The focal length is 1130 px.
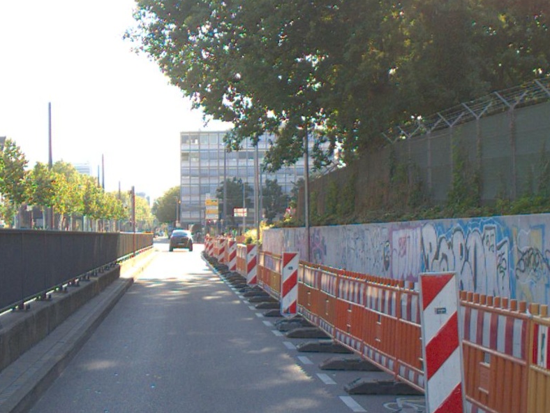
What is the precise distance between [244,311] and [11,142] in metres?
38.8

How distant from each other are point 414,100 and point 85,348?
21469mm

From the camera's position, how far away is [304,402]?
1094 cm

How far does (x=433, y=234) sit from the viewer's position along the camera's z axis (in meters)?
21.7

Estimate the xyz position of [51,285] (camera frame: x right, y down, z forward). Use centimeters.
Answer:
(-342, 115, 1709)

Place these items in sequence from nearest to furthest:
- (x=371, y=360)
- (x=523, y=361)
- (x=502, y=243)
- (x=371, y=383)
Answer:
1. (x=523, y=361)
2. (x=371, y=383)
3. (x=371, y=360)
4. (x=502, y=243)

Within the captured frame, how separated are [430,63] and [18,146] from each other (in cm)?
2922

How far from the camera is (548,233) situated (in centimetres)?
1513

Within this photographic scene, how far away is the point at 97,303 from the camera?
890 inches

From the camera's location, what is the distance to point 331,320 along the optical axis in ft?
55.1

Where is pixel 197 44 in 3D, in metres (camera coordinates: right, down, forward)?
(-3.14, -6.25, 45.66)

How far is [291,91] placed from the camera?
3639cm

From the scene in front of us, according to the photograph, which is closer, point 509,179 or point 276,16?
point 509,179

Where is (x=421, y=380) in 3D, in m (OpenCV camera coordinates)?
(1.41, 1.60, 10.92)

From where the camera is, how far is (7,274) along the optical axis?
12.6m

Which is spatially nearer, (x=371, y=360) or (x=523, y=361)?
(x=523, y=361)

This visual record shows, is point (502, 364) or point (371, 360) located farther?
point (371, 360)

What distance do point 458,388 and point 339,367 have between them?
5.46 m

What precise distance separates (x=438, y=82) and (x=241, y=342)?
67.7 feet

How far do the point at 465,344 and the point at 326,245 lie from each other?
29.5 m

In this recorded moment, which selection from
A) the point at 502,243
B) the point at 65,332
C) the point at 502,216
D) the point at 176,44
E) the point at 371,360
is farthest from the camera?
the point at 176,44

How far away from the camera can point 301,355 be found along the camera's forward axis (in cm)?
1548

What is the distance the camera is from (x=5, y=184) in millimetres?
59276
